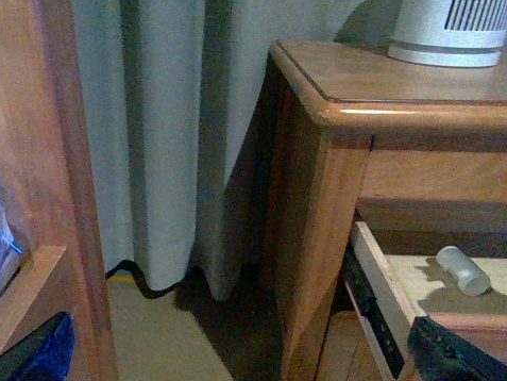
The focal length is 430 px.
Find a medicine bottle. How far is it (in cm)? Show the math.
Pixel: (465, 269)
Endpoints: (441, 250), (483, 292)
Size in the image = √((483 − 441)² + (292 − 250)²) = 59 px
Actual size ≈ 5.5 cm
Distance from the camera = focal length × actual size ÷ size in the image = 430 × 5.5 ÷ 59 = 40.1 cm
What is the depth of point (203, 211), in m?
0.84
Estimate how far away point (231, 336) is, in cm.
81.3
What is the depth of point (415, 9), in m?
0.51
